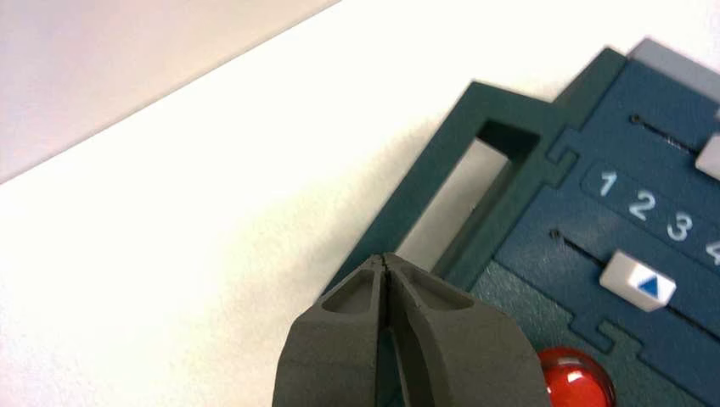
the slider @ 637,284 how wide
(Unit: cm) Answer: 1.5 cm.
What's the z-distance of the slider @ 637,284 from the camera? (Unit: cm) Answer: 13.4 cm.
